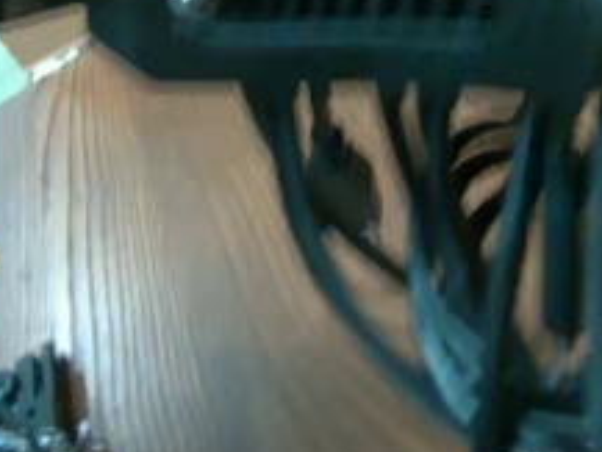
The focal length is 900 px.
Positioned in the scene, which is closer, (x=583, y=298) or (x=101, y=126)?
(x=583, y=298)

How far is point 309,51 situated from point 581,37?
4.0 centimetres

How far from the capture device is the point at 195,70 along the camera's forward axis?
141mm

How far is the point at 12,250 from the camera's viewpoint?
0.708 meters

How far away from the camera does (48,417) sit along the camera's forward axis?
521 mm

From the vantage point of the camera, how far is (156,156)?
2.303 ft

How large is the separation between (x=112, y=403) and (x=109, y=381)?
0.060ft

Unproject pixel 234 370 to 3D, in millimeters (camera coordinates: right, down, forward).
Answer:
(-37, 80, 516)

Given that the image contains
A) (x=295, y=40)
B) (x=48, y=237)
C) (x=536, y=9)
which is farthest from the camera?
(x=48, y=237)

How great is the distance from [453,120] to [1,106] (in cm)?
83.7

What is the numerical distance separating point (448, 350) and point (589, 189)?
0.043m

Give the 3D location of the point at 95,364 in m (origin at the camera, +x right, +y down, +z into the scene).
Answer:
(-0.128, 0.085, 0.572)

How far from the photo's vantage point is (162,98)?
29.86 inches

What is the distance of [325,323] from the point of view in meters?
0.506

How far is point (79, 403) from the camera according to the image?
0.556 meters

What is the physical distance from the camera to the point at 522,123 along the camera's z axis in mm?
118

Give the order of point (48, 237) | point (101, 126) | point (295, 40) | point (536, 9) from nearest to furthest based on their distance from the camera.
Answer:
point (536, 9), point (295, 40), point (48, 237), point (101, 126)

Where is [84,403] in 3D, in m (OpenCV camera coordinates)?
(-0.130, 0.105, 0.553)

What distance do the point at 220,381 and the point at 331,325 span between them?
0.230 feet

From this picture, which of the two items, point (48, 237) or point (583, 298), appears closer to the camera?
point (583, 298)

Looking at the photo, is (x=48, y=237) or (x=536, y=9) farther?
(x=48, y=237)

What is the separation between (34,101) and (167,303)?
15.01 inches

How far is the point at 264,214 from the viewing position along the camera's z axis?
23.34 inches
